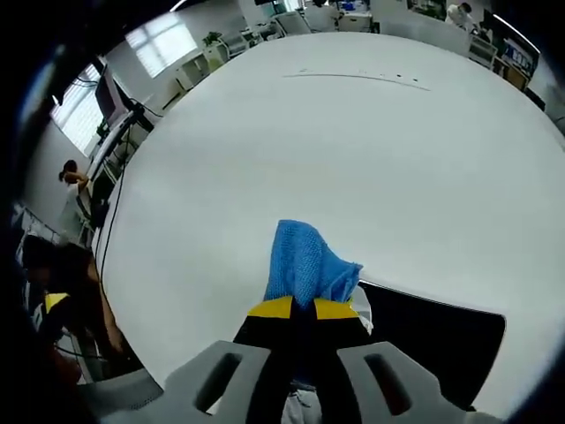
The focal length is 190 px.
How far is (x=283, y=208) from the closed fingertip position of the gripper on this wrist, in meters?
0.080

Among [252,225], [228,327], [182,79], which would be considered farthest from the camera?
[182,79]

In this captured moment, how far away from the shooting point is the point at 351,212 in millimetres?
157

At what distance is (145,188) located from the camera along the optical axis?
0.279m

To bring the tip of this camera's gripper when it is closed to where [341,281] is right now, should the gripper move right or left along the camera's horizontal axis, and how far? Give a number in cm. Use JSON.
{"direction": "right", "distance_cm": 1.9}

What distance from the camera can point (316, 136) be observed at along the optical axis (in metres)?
0.209

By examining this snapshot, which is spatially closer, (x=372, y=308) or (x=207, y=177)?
(x=372, y=308)

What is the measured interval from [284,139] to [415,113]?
19.4cm

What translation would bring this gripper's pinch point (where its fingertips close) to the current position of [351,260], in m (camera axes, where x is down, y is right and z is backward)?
(-0.020, 0.036, -0.010)

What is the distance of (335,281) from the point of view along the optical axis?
0.108 meters

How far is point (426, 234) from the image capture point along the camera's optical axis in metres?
0.129

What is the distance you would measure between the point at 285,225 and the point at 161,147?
40.0 cm

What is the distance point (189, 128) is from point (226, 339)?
1.288ft

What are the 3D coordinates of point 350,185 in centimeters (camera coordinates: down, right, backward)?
(-2.8, 5.6, -16.9)

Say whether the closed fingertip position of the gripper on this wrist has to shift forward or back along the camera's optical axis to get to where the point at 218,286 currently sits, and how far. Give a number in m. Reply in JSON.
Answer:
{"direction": "forward", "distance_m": 0.029}

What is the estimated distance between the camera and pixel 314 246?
0.118 metres

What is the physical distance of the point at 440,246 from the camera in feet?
0.396

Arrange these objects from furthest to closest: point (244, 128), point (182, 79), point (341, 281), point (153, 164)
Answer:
1. point (182, 79)
2. point (153, 164)
3. point (244, 128)
4. point (341, 281)

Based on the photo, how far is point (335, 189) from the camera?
171 mm

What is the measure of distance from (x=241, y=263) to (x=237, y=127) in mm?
214

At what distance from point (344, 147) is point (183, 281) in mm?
232

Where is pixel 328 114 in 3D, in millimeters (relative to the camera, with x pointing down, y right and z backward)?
(-137, 50, -224)

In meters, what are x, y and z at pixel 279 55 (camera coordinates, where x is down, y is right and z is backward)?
(-0.530, -0.043, -0.446)

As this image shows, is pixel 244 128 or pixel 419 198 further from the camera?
pixel 244 128

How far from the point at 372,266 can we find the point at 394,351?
0.087 meters

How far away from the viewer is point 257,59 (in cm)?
47.9

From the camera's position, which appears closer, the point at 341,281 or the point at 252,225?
the point at 341,281
